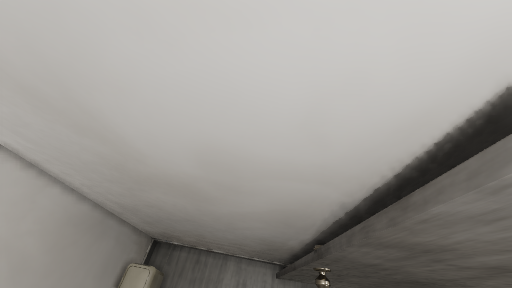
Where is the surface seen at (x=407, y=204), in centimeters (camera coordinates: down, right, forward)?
(9.5, 23.7, 31.1)

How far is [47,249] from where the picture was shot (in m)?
0.772

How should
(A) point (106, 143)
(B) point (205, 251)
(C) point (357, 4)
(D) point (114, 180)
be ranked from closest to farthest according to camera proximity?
(C) point (357, 4)
(A) point (106, 143)
(D) point (114, 180)
(B) point (205, 251)

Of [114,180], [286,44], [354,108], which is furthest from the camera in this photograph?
[114,180]

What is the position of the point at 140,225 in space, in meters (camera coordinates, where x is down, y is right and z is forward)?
(0.513, -0.727, 1.249)

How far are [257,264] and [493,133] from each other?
65.66 inches

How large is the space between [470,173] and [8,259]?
1.190 meters

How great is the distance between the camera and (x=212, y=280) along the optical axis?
4.951 ft

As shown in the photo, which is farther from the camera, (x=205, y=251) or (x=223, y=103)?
(x=205, y=251)

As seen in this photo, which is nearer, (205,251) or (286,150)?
(286,150)

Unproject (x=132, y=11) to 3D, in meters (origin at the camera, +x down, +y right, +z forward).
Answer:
(-0.149, -0.139, 0.224)

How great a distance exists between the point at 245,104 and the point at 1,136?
2.366 feet

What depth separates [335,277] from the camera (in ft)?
3.262

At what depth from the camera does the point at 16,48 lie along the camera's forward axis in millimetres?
293

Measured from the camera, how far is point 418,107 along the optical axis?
261mm

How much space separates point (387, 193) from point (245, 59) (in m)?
0.427

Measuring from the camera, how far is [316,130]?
0.326 metres

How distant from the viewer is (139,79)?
30.1 centimetres

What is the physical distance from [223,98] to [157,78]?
100 mm

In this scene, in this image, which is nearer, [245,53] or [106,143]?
[245,53]

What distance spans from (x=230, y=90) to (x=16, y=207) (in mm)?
878

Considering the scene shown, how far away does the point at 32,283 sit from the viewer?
73.8cm

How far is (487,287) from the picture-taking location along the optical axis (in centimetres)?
67.3
